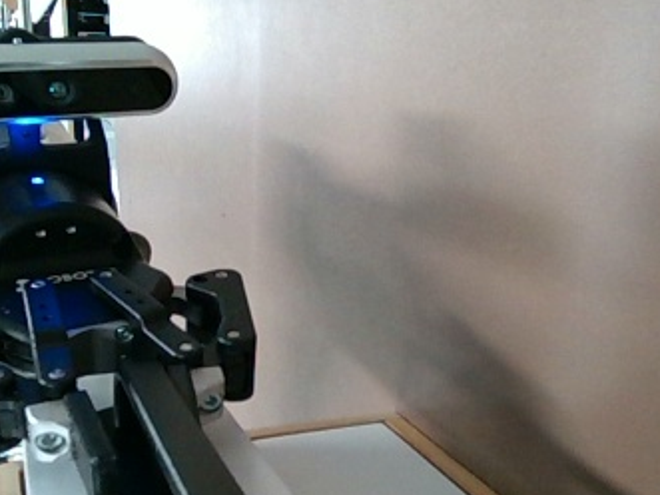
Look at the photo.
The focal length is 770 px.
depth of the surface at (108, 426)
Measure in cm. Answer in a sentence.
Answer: It's 23.4 cm away.
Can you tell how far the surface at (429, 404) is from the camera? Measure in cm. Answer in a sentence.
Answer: The depth is 39.1 cm.
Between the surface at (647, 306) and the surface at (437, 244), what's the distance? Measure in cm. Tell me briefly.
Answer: Around 13.6 cm.
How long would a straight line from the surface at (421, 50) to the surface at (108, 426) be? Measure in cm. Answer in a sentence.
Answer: It comes to 24.2 cm.
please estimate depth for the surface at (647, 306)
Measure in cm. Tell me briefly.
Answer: 25.5 cm or so.
